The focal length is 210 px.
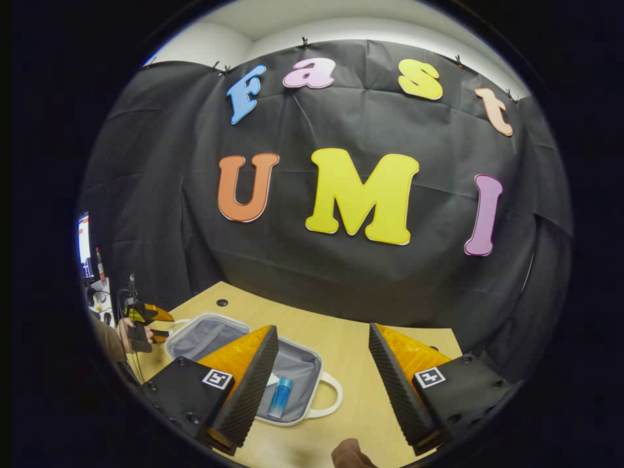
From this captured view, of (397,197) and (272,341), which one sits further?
(397,197)

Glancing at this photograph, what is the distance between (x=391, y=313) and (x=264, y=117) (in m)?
1.043

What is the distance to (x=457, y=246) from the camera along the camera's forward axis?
58.8cm

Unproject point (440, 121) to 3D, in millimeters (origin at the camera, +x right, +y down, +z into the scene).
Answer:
(430, -458, 544)

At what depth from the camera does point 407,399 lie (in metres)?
0.055

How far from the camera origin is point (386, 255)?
685 millimetres

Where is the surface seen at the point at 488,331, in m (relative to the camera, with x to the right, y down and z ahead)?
(0.739, 0.439, 0.568)

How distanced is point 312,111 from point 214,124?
0.560m

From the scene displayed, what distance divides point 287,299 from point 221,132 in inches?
38.22

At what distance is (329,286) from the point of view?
778mm

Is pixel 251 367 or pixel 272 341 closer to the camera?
pixel 251 367

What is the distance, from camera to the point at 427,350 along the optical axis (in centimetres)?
8.9

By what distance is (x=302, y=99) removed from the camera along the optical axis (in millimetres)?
709

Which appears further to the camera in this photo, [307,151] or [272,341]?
[307,151]

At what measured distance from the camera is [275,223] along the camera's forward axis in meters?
0.831

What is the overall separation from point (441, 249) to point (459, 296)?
0.226 metres

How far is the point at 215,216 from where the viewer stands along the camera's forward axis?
0.956m
